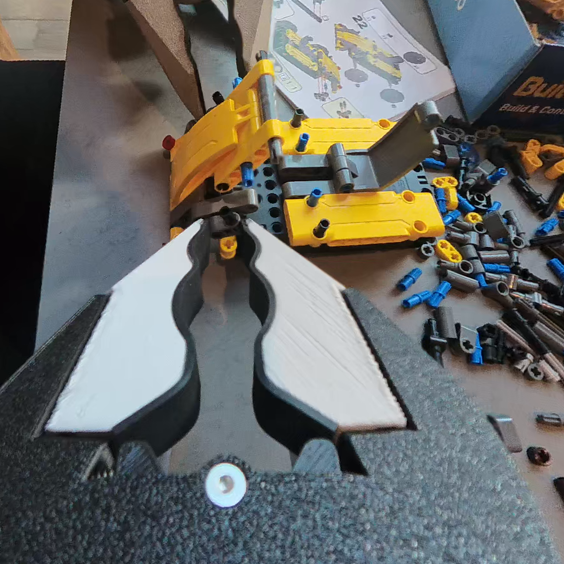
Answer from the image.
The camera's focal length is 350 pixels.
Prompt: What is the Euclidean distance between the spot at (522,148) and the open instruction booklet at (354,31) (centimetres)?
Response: 14.4 centimetres

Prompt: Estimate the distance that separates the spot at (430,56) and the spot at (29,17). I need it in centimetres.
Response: 151.0 centimetres

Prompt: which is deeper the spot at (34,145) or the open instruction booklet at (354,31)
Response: the spot at (34,145)

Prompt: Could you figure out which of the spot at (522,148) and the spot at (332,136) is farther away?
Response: the spot at (522,148)

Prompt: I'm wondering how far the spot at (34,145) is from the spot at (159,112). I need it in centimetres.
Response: 20.3 centimetres

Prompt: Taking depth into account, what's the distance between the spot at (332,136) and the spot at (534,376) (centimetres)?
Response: 15.0 centimetres

